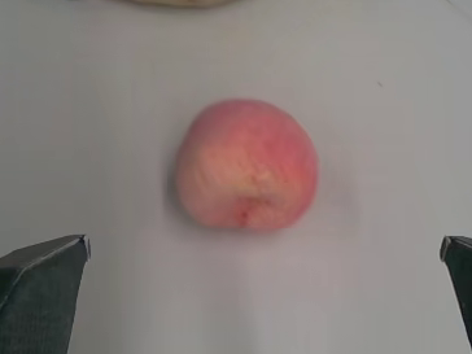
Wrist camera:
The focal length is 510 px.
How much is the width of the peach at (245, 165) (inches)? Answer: 2.3 in
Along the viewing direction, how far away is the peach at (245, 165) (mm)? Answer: 201 mm
